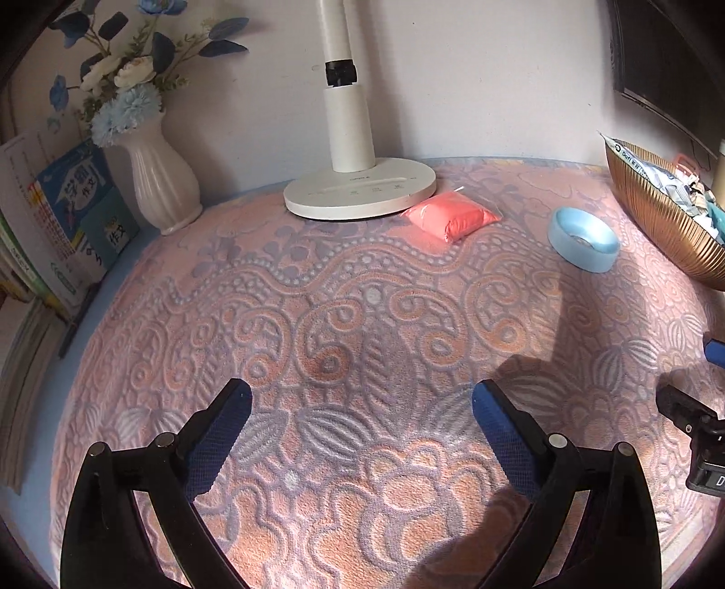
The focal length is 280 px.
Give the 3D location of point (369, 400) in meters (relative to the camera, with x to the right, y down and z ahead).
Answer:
(0.005, 0.047, 0.127)

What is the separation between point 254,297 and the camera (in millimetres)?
182

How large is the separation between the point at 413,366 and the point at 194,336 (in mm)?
143

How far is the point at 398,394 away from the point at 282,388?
59 millimetres

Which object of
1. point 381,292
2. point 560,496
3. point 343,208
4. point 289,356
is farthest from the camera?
point 343,208

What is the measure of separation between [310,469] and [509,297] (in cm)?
14.5

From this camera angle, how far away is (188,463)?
0.06 m

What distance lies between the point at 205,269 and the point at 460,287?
0.20m

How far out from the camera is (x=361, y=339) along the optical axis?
15.1 cm

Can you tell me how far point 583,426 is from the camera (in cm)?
9.3

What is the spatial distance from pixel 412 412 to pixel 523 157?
408 mm

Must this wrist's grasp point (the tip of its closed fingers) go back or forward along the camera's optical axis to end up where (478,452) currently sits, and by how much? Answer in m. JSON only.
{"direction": "back", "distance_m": 0.029}

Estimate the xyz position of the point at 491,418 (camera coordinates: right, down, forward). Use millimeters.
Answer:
(49, 43, 89)

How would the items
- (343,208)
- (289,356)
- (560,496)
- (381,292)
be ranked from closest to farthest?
(560,496), (289,356), (381,292), (343,208)

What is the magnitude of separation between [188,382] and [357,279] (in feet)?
0.42

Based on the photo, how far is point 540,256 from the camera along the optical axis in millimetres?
173

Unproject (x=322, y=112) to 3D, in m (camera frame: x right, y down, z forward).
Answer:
(-0.047, -0.242, 0.291)

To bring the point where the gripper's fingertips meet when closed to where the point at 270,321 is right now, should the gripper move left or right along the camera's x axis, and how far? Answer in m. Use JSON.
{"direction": "left", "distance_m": 0.054}

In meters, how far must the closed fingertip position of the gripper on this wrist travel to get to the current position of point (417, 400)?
0.03

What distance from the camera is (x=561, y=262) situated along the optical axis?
16.6 centimetres

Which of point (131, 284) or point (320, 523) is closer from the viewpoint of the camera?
point (320, 523)

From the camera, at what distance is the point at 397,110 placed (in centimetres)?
29.5

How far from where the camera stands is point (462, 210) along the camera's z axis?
0.602ft

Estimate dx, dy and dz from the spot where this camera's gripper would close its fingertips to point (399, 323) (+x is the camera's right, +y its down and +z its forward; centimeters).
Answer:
(2.2, -2.3, 2.3)

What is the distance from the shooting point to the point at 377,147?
0.33 meters

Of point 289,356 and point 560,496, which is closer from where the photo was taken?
point 560,496

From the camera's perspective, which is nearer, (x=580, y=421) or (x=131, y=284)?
(x=580, y=421)
